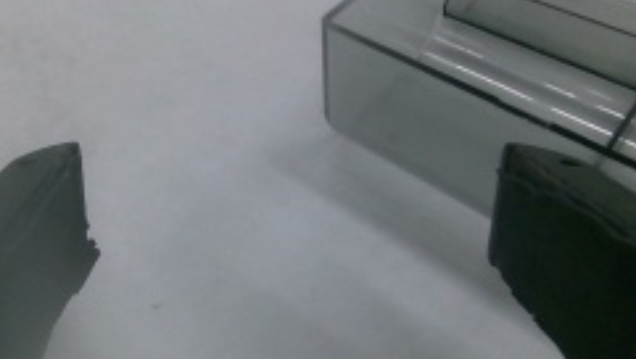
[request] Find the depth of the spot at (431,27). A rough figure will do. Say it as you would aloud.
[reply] eighteen centimetres
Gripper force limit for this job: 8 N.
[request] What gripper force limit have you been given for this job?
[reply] The gripper force limit for this job is 8 N.
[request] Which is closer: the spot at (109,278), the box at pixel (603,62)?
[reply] the spot at (109,278)
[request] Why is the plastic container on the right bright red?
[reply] It isn't red; the plastic container is clear and see-through.
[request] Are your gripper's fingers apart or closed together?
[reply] Apart, with a gap between them
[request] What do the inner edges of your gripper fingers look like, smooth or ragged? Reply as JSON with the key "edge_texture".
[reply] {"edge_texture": "ragged"}
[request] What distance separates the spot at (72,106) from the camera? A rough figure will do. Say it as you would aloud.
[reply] seventeen centimetres
